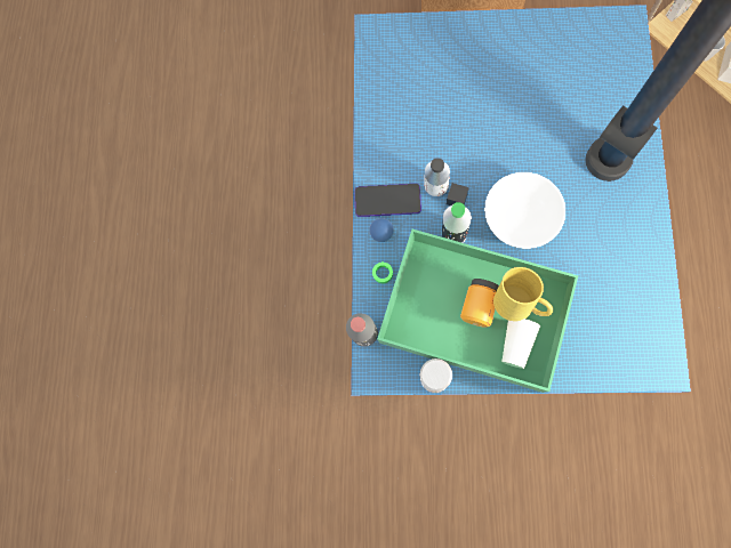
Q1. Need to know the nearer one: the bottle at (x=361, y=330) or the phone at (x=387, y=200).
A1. I'd say the bottle.

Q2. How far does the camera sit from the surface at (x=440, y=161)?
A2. About 1.31 m.

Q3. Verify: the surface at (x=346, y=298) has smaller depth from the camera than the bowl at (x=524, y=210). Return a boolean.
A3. False

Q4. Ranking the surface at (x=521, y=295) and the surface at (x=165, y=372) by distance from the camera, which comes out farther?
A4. It's the surface at (x=165, y=372).

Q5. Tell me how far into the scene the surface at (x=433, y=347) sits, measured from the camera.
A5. It's about 1.35 m away.

